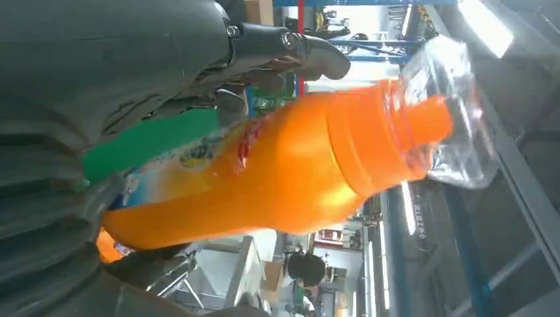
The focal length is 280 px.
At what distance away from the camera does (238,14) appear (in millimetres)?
852

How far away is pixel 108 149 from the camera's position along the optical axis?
19.96 inches

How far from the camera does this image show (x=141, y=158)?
59.9 cm

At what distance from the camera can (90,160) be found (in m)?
0.47

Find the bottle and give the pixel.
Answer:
(284, 179)

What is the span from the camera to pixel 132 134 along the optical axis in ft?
1.86

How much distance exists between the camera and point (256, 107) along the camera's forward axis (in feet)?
9.41

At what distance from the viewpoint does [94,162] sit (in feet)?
1.57

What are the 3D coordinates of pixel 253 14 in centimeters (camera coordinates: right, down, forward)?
(-10.3, -50.9, 97.9)

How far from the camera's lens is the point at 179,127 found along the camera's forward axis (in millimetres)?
745
